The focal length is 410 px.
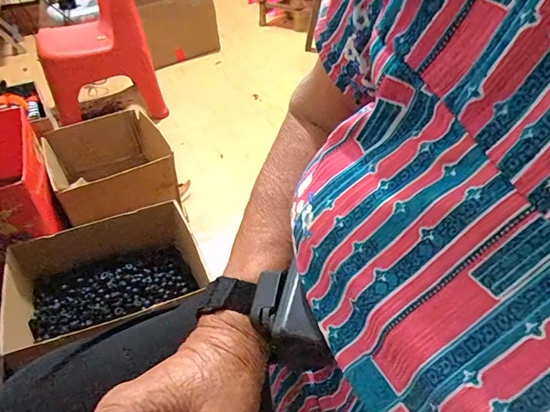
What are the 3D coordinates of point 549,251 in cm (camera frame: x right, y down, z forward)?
(8.7, 1.5, 13.6)

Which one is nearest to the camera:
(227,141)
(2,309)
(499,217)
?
(499,217)

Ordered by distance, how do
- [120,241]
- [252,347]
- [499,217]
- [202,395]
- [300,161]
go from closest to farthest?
[499,217], [202,395], [252,347], [300,161], [120,241]

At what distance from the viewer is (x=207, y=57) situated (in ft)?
6.968

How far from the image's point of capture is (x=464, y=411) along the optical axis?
146 millimetres

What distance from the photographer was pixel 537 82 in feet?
0.448

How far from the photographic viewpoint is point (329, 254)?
19.7cm

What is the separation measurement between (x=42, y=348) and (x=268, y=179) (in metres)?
0.543

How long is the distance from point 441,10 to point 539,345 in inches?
4.92

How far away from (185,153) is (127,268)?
0.868m

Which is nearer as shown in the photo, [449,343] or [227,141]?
[449,343]

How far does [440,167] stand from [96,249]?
84.5cm

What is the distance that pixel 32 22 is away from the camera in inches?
86.40

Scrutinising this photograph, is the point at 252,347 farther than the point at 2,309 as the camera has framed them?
No

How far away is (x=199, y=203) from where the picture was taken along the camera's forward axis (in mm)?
1824

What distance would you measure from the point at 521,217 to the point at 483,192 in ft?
0.047

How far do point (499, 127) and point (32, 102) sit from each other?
131.5 centimetres

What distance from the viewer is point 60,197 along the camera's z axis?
89.7cm

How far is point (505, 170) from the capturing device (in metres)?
0.142

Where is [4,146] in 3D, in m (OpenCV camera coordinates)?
(-0.678, -0.149, 0.995)

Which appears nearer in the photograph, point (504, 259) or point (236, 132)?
point (504, 259)

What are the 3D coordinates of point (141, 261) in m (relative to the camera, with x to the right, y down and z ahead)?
(-0.292, 0.121, 0.883)

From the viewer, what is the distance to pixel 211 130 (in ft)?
5.587
